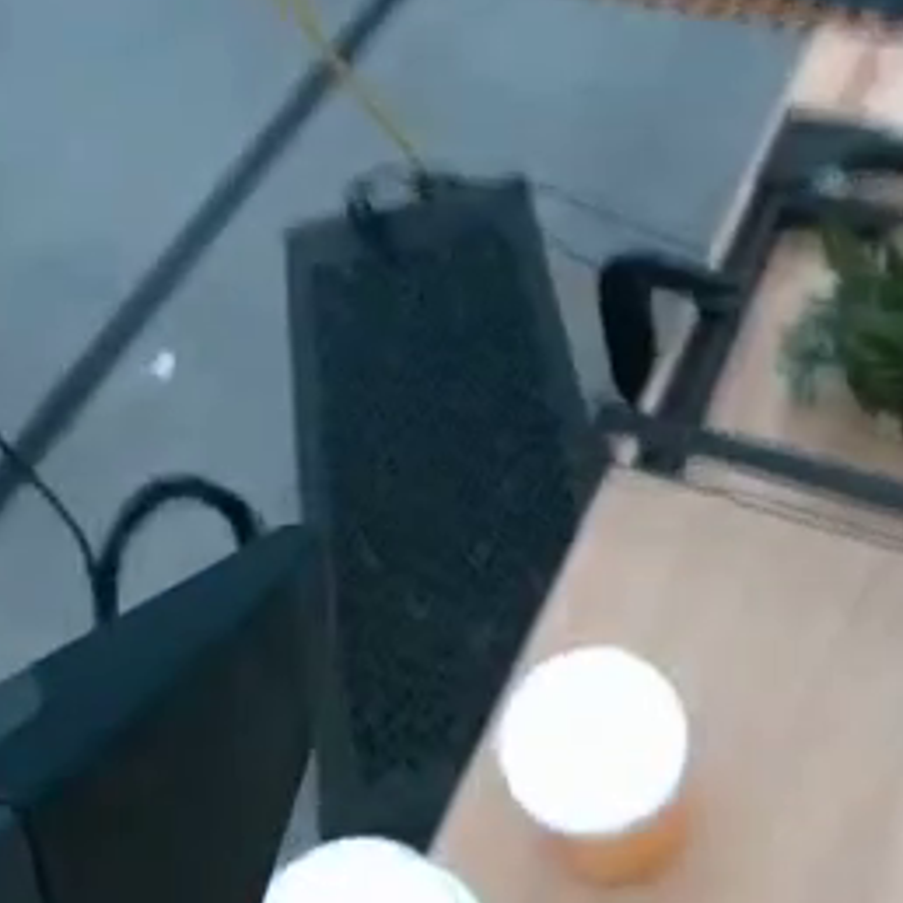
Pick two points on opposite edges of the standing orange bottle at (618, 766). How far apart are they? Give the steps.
Real span ≈ 4.3 cm
Edge pixels: (502, 766), (684, 766)
Span in pixels = 684 - 502 = 182 px
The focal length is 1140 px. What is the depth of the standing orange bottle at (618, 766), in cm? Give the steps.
Depth = focal length × real span / span in pixels = 1140 × 4.3 / 182 = 26.9 cm
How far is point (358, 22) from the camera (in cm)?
218.1
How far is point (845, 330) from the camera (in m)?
0.507
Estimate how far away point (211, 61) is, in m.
2.195
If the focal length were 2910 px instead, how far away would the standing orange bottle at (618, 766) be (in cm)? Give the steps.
Depth = focal length × real span / span in pixels = 2910 × 4.3 / 182 = 68.8 cm
